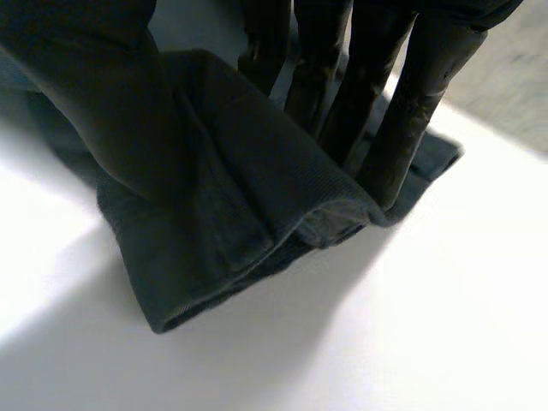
**Question:** How far apart, point to point, are the surface at (506, 224) and the surface at (413, 310)?
Options: 0.202 meters | 0.092 meters
**Answer:** 0.202 meters

**Question:** What's the camera's distance to the surface at (506, 224)?
Options: 0.903 meters | 0.419 meters
**Answer:** 0.419 meters

**Question:** Along the viewing direction, how far away is the surface at (349, 337)?
Options: 0.497 meters | 0.170 meters | 0.290 meters | 0.099 meters
**Answer:** 0.290 meters

**Question:** From the surface at (500, 268), how far is the surface at (349, 337)?
Options: 0.211 meters | 0.414 meters
**Answer:** 0.211 meters

**Question:** Please tell me the depth of the surface at (413, 310) as seen from the camera.
Options: 0.476 meters | 0.320 meters
**Answer:** 0.320 meters

**Question:** Need depth of the surface at (500, 268) from the camera.
Options: 0.590 meters | 0.374 meters
**Answer:** 0.374 meters

**Question:** Between the surface at (480, 222) and the surface at (432, 274), which is at greater depth?
Options: the surface at (432, 274) | the surface at (480, 222)
**Answer:** the surface at (480, 222)

